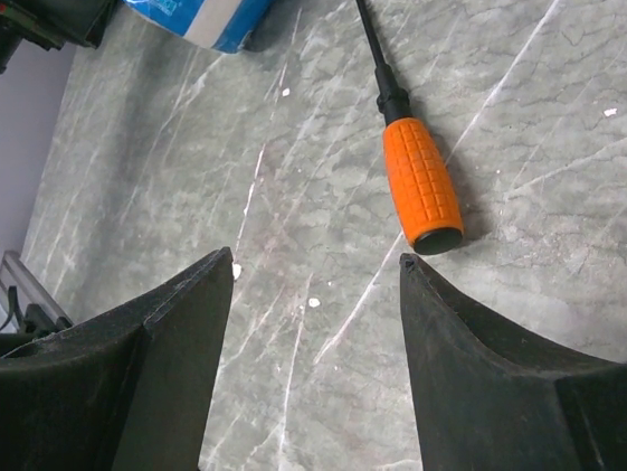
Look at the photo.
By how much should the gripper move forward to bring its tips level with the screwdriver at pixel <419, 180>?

5.9 cm.

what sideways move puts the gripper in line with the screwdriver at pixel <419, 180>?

Right 4.3 cm.

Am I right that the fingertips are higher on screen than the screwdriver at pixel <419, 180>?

No.

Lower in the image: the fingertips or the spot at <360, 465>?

The spot at <360, 465>.

